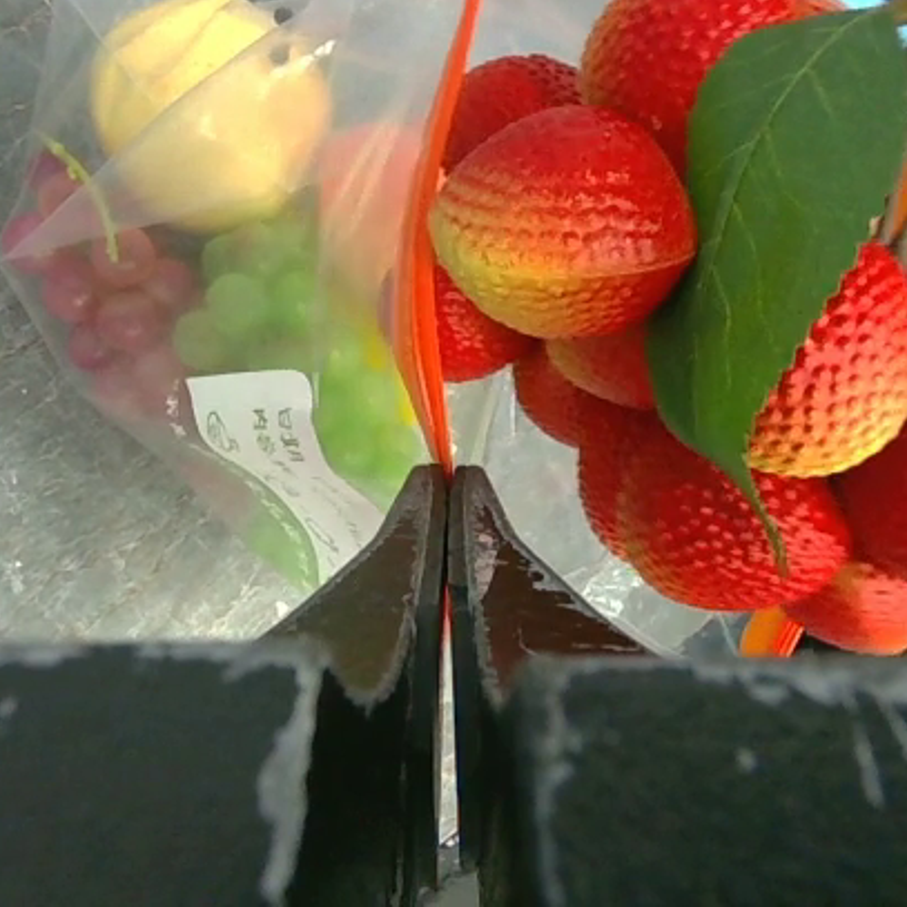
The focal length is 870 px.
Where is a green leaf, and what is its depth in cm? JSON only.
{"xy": [801, 110], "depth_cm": 11.4}
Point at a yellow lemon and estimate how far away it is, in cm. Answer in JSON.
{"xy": [212, 154], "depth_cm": 27.4}
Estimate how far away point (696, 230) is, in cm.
12.4
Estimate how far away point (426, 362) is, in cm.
15.3
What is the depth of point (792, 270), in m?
0.111
